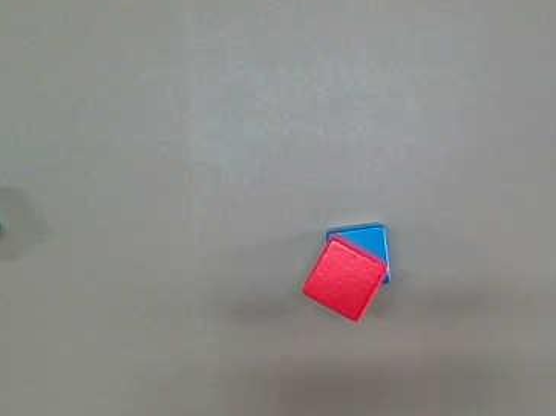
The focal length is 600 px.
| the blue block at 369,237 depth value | 50 cm |
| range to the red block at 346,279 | 45 cm |
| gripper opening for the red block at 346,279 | 5 cm |
